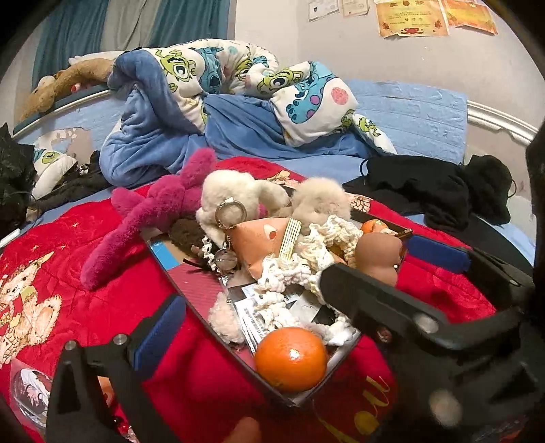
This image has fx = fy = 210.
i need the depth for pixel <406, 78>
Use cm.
57.6 centimetres
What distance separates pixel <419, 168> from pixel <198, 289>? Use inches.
19.0 inches
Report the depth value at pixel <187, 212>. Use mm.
223 millimetres
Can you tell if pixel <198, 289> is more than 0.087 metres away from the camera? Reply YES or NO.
YES
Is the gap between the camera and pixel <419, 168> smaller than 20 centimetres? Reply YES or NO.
NO
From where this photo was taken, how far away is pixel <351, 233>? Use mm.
147 millimetres
